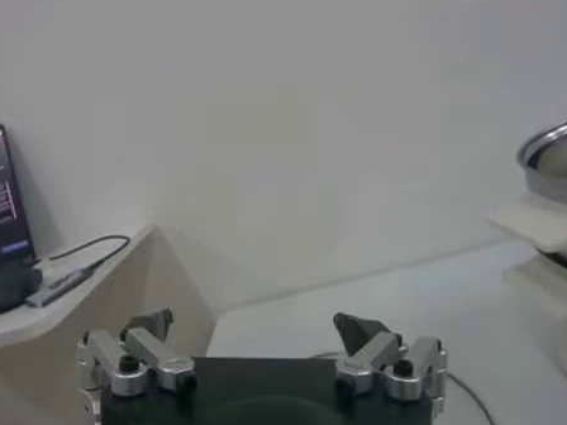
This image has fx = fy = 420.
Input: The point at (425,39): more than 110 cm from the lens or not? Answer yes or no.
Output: no
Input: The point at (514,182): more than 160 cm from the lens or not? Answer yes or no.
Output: no
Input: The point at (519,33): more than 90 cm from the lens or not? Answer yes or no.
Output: no
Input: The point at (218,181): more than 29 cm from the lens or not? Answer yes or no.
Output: yes
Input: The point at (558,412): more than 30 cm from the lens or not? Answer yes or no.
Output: yes
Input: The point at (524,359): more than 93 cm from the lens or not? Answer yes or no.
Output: no
